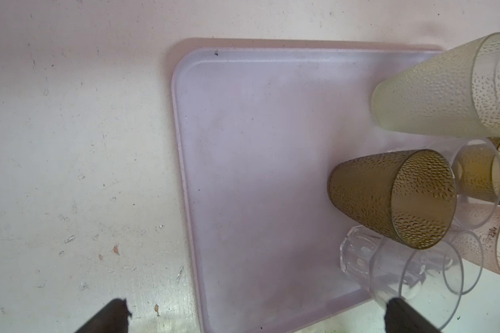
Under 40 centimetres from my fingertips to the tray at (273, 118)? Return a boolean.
True
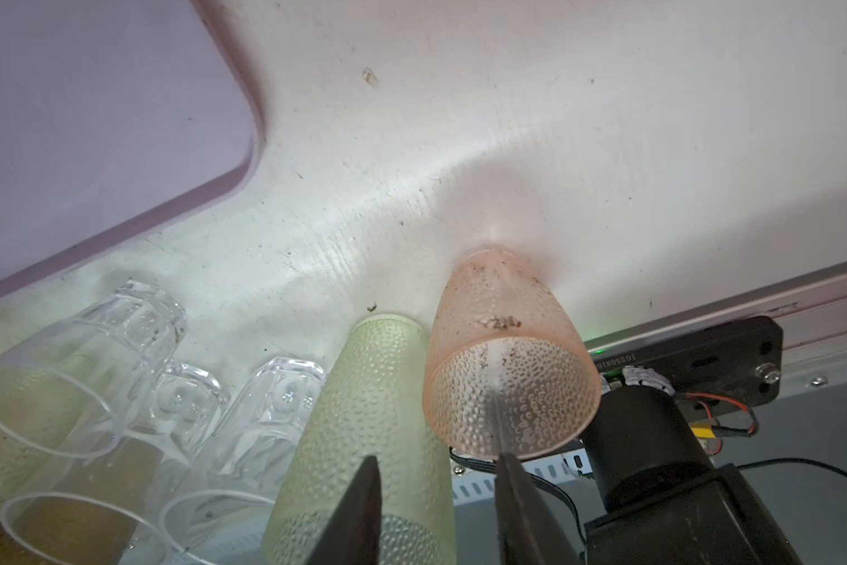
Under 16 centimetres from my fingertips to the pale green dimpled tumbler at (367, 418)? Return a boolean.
True
